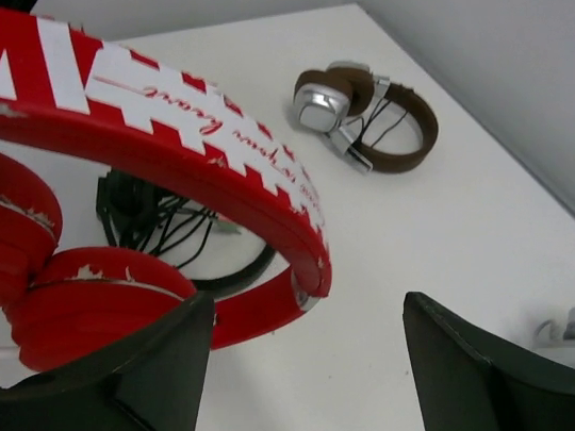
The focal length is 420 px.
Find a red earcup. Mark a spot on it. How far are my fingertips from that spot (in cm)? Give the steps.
Where the fingertips would meet: at (308, 303), depth ≈ 14.9 cm
Red earcup: at (14, 210), depth ≈ 15.3 cm
Ahead = object depth − fingertip depth = 15.3 − 14.9 = 0.4 cm
Right of the fingertips ≈ -10.8 cm
Down from the fingertips ≈ -3.3 cm
Total distance = √(ahead² + right² + down²) = √(0.4² + (-10.8)² + (-3.3)²) = 11.3 cm
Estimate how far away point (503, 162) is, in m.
0.597
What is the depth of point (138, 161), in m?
0.087
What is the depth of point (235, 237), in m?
0.455
